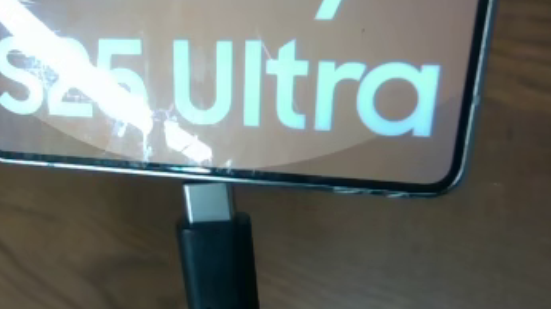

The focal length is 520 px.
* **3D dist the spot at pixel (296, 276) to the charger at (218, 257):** 30.8 centimetres
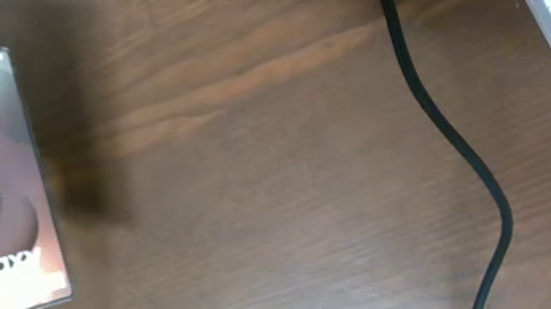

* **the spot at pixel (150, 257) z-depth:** 37.9 centimetres
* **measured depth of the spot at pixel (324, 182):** 35.6 centimetres
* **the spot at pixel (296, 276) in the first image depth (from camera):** 39.1 centimetres
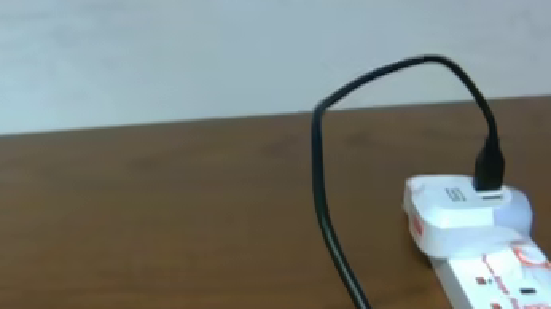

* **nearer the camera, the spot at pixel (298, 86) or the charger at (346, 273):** the charger at (346, 273)
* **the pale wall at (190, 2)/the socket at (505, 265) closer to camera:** the socket
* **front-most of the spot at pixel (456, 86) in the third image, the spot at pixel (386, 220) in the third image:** the spot at pixel (386, 220) in the third image
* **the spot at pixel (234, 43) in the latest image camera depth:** 58.6 centimetres
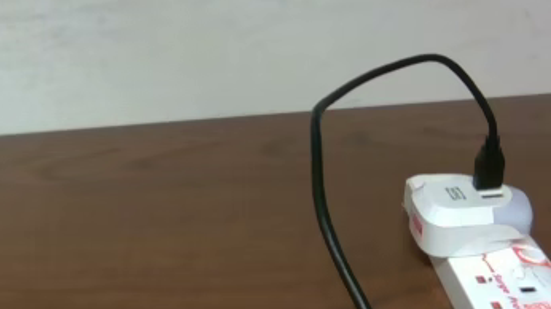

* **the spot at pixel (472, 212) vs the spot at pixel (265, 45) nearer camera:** the spot at pixel (472, 212)
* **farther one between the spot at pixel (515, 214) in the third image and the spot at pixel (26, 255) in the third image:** the spot at pixel (26, 255) in the third image
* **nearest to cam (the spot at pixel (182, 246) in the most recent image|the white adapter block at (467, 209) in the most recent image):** the white adapter block at (467, 209) in the most recent image
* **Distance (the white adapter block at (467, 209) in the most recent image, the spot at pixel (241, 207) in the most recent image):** 18.9 centimetres
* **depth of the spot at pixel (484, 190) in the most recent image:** 34.7 centimetres
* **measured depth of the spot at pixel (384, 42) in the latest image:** 59.4 centimetres
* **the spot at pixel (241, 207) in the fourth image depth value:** 45.0 centimetres
